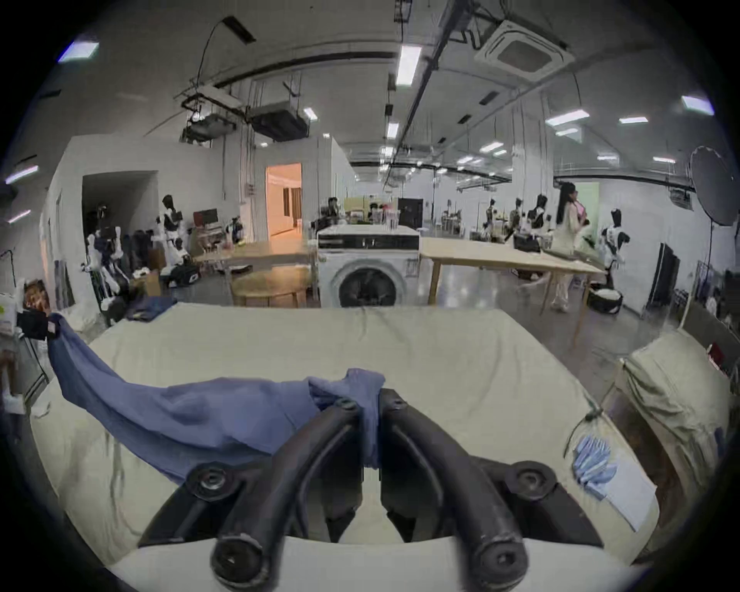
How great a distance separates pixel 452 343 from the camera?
66.3 cm

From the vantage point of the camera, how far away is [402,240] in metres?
1.186

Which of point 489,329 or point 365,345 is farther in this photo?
point 489,329

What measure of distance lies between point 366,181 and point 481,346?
7.700 m

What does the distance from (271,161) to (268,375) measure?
21.842 ft

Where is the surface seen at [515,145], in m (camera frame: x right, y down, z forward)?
(4.198, -4.355, 4.395)

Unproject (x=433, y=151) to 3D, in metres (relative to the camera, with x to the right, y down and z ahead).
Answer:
(2.356, -5.374, 6.776)

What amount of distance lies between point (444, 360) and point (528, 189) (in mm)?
6477

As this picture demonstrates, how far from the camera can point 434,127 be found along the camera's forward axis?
640.5 cm

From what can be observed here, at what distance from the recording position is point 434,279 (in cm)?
129.8

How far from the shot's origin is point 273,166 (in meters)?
5.210

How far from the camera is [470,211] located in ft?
21.213

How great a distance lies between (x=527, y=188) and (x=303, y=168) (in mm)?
6235

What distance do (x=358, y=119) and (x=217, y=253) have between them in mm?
7458

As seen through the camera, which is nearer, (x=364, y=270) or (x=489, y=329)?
(x=489, y=329)

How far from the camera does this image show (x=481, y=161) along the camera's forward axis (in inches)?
249.96

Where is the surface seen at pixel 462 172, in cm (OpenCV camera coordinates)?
(324.5, -433.8, 644.1)

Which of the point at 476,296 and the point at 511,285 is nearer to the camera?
the point at 476,296

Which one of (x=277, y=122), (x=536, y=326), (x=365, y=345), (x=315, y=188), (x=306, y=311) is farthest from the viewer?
(x=315, y=188)

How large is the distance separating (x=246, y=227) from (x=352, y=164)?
13.787 feet

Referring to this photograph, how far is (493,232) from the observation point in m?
5.563

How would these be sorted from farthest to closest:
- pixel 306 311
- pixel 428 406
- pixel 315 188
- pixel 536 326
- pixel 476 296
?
pixel 315 188 → pixel 476 296 → pixel 536 326 → pixel 306 311 → pixel 428 406

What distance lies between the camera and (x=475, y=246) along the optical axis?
5.027 ft
